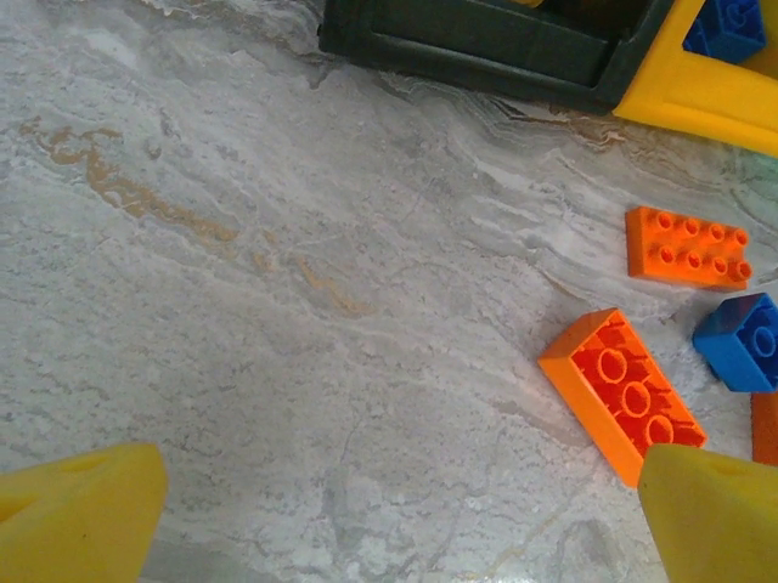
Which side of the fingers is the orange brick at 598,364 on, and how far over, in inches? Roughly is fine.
3 right
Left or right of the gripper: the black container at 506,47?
right
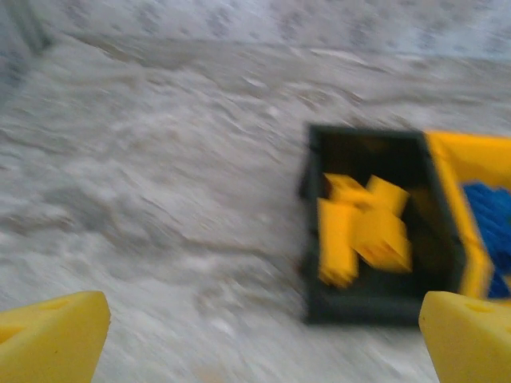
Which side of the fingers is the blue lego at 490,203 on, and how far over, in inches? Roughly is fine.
9 right
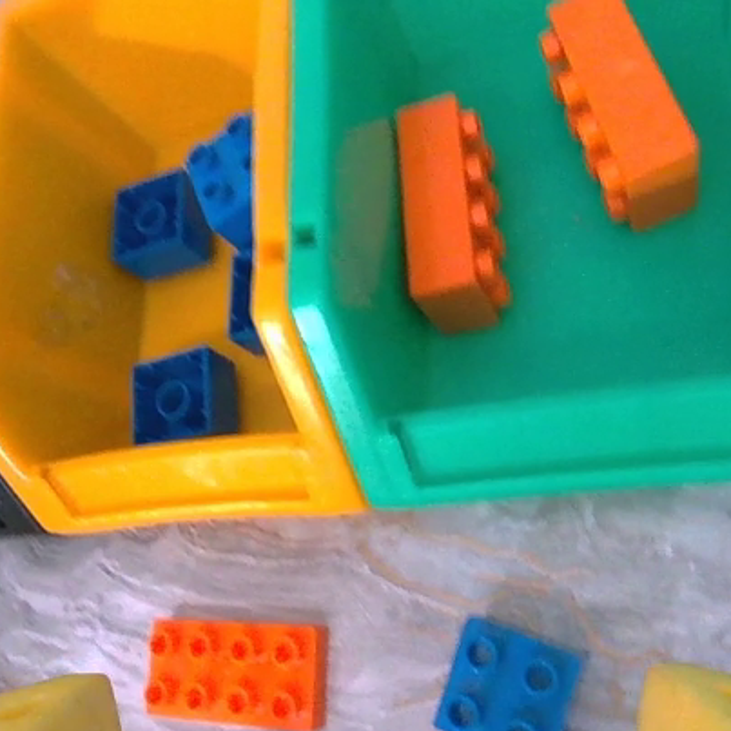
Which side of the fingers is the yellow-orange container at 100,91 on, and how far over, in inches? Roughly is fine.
4 left
